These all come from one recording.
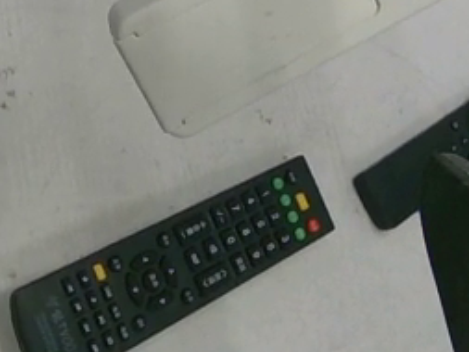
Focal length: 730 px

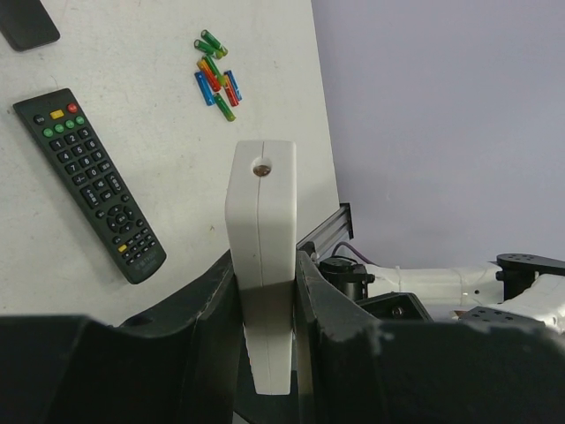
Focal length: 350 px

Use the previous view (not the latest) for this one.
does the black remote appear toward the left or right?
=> left
